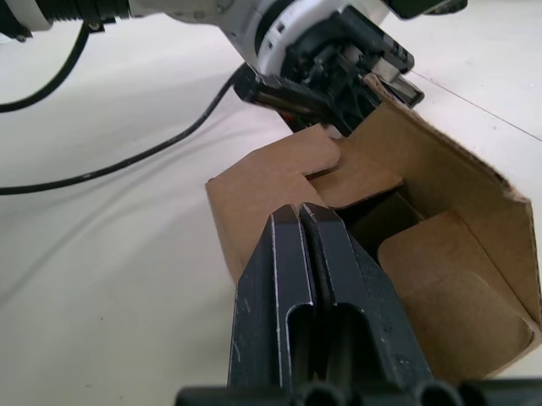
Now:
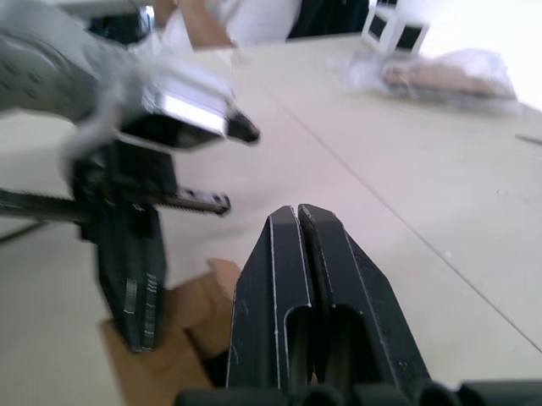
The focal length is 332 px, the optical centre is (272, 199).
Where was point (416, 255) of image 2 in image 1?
[509, 144]
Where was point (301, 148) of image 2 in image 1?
hidden
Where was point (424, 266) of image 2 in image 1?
[523, 154]
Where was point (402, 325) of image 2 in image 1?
on the gripper
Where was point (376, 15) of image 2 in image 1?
out of view
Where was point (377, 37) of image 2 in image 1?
out of view
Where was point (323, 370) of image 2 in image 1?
on the gripper
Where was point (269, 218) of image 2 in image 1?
on the gripper
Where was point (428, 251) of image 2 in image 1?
[524, 138]
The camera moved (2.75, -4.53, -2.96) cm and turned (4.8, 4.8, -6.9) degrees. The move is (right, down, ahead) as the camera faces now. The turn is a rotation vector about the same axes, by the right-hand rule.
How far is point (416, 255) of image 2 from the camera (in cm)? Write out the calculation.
Same point in image 1: (509, 144)
Lens distortion: small
Corrected for the turn = (509, 144) rotated by (-4.8, -4.8, 6.9) degrees = (471, 200)
Disparity in x = 471 − 416 = 55 px
Pixels from centre = 471 − 272 = 199 px
Depth = (focal length × move right − pixels from centre × move ahead) / disparity = (332 × 2.75 − 199 × (-2.96)) / 55 = (913 − (-589.04)) / 55 = 1502.04 / 55 = 27.3 cm
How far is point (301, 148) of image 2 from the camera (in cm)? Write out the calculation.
Same point in image 1: hidden, so can't triangulate
Depth by eye ≈ 36.4 cm
